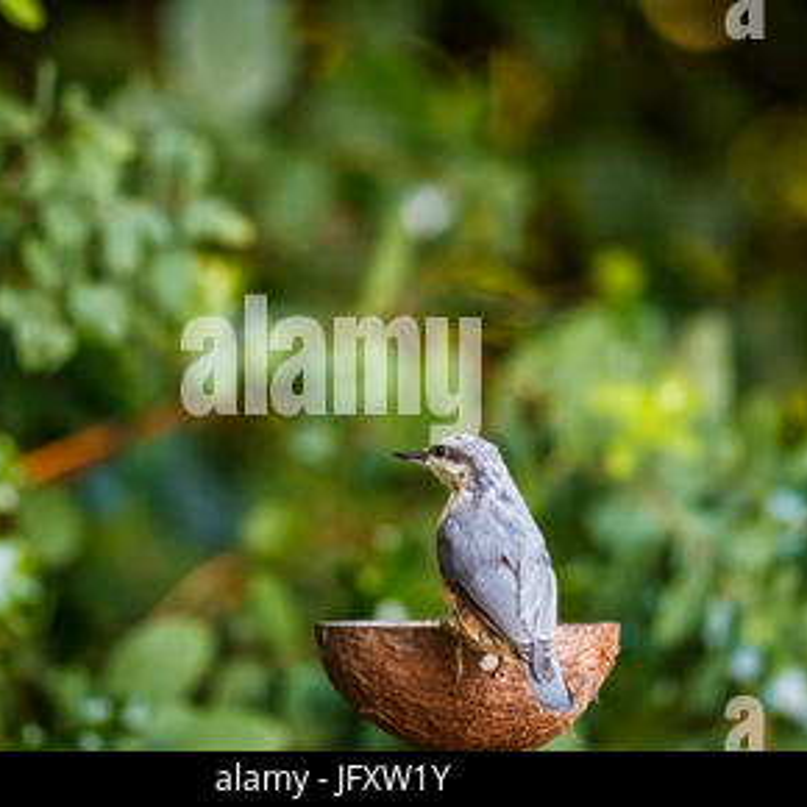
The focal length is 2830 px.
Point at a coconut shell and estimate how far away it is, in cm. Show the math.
Position in the image: (466, 702)
Endpoints: (326, 672), (596, 694)
Span in pixels = sqrt((596 - 326)^2 + (694 - 672)^2) = 271 px
True span ≈ 10.8 cm
Distance from the camera = focal length * true span / span in pixels = 2830 * 10.8 / 271 = 112.8 cm
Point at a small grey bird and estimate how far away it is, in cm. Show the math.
Position in the image: (496, 563)
Endpoints: (449, 438), (552, 710)
Span in pixels = sqrt((552 - 449)^2 + (710 - 438)^2) = 291 px
True span ≈ 11.7 cm
Distance from the camera = focal length * true span / span in pixels = 2830 * 11.7 / 291 = 113.8 cm
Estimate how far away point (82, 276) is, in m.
1.636
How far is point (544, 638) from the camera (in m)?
1.107
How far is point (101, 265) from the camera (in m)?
1.663
